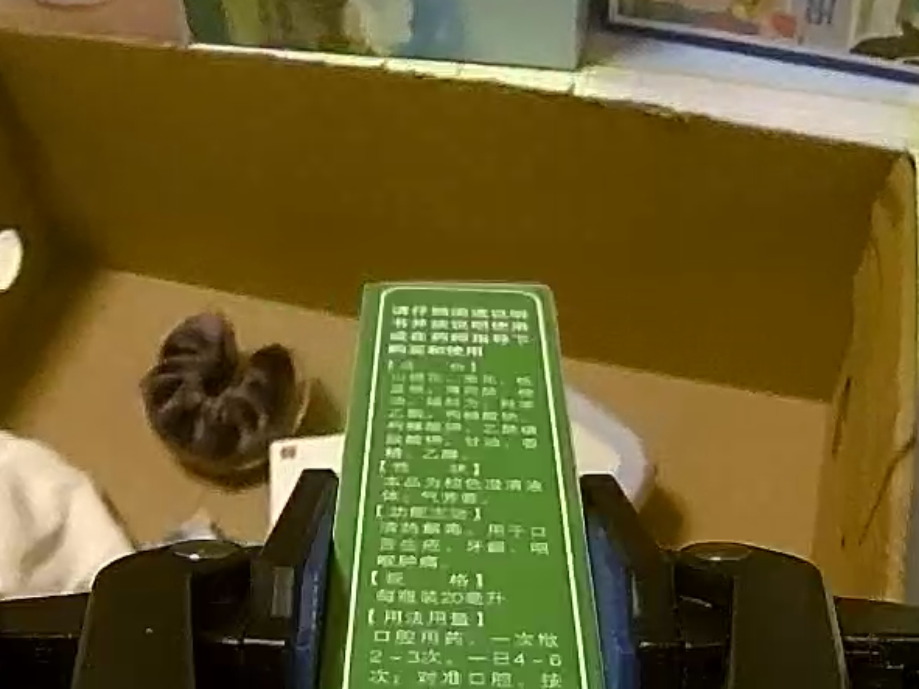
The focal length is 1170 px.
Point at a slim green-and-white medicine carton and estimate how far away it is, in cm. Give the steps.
Pixel: (461, 548)
Endpoints: (336, 554), (587, 554)
Apparent size = 587 − 336 = 251 px
Physical size ≈ 2.4 cm
Depth = focal length × physical size ÷ apparent size = 1170 × 2.4 ÷ 251 = 11.2 cm
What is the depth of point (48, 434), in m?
0.438
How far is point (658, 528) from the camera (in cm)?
39.9
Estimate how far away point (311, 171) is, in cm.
41.4
